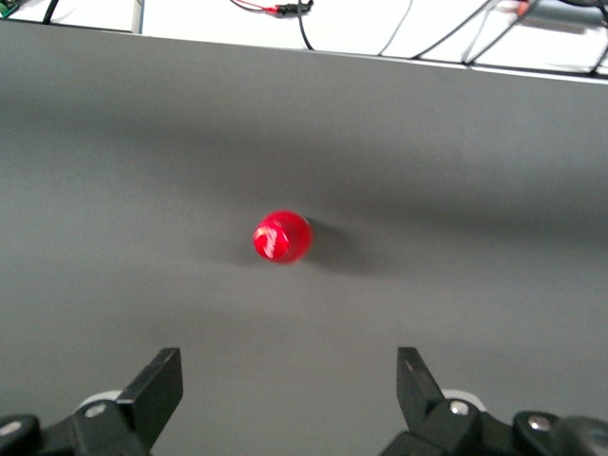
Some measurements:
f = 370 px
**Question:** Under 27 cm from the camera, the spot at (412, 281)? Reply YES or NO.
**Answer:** NO

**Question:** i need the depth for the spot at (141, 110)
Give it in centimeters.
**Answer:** about 45.7 cm

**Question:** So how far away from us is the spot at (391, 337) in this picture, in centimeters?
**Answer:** about 45.4 cm

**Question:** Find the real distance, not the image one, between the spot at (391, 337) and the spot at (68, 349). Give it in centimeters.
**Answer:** about 41.0 cm

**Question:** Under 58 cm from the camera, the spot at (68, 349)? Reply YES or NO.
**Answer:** YES

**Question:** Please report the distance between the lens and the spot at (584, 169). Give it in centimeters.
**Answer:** about 44.7 cm

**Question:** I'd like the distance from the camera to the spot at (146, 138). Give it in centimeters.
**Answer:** about 45.8 cm

